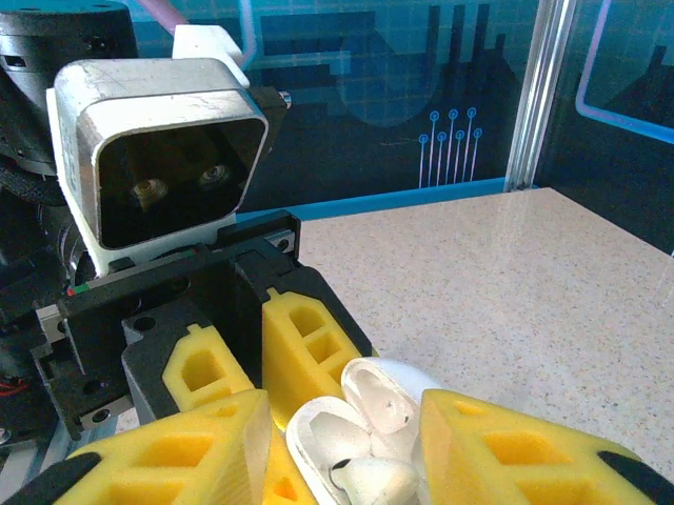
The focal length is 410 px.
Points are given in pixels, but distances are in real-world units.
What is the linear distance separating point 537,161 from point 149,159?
83.3 cm

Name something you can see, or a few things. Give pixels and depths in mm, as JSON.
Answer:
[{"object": "case", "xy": [335, 437], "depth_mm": 105}]

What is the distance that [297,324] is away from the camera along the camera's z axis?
0.14 metres

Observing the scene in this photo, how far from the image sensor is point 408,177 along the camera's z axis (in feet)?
2.59

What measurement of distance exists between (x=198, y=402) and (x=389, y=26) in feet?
2.22

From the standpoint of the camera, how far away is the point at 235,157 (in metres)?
0.13

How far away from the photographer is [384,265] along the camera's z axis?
565 mm

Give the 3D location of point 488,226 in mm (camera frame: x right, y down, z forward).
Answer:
(237, -48, 651)

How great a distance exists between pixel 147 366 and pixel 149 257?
0.05 meters

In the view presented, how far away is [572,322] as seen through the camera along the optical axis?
1.508 ft

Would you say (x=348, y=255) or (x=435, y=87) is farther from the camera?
(x=435, y=87)

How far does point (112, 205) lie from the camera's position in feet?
0.38

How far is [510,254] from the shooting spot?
0.58m

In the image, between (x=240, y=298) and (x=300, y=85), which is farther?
(x=300, y=85)

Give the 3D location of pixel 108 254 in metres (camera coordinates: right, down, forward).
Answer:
(-0.076, -0.001, 0.135)

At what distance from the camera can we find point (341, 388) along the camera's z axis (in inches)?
4.54

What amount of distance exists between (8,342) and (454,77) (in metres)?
0.72

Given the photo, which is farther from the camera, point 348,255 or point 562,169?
point 562,169
